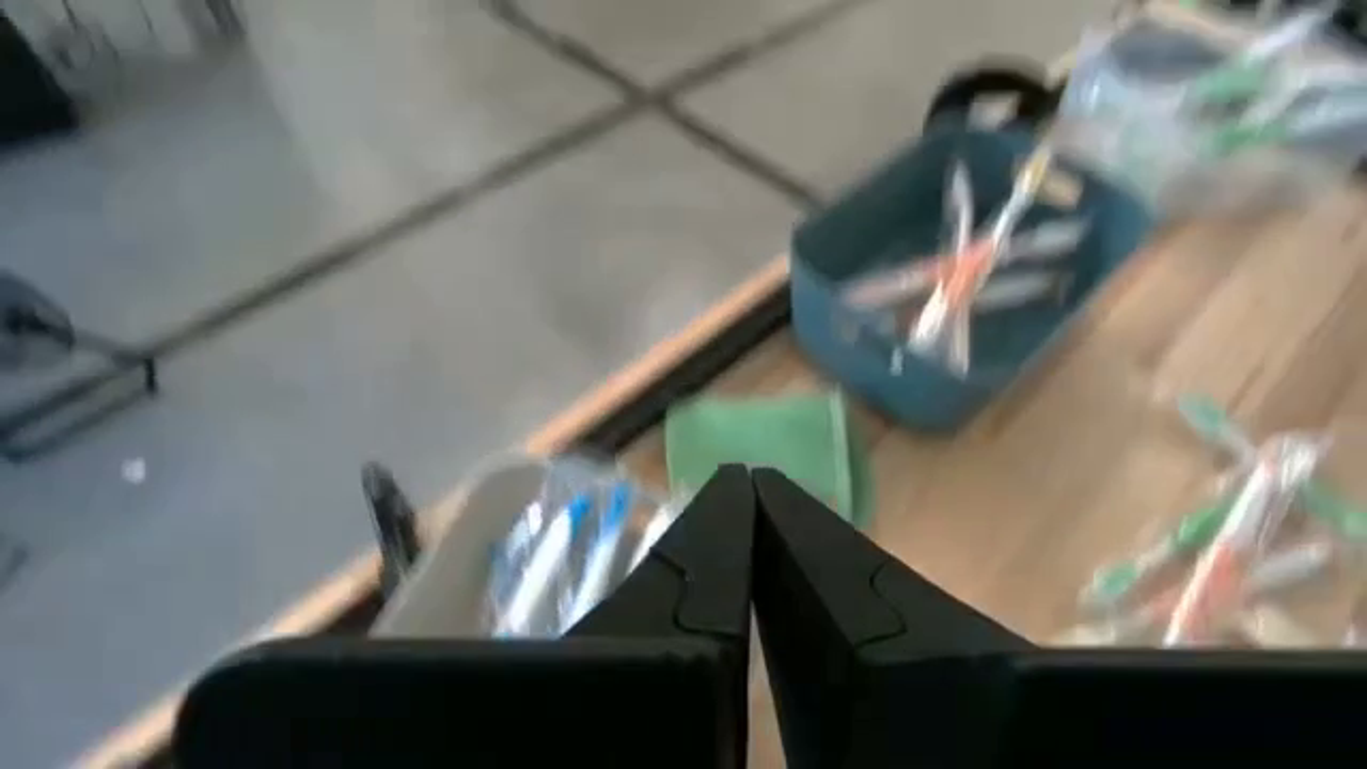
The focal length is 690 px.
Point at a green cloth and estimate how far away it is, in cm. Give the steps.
Position in the image: (784, 434)
Endpoints: (667, 460), (866, 460)
Apparent size = 866 - 667 = 199 px
Real size ≈ 11.2 cm
Distance = focal length × real size / apparent size = 690 × 11.2 / 199 = 38.8 cm
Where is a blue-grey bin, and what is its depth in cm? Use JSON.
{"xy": [876, 227], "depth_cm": 44.7}
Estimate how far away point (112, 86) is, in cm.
215.6
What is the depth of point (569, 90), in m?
2.185
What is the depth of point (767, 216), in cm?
181.1
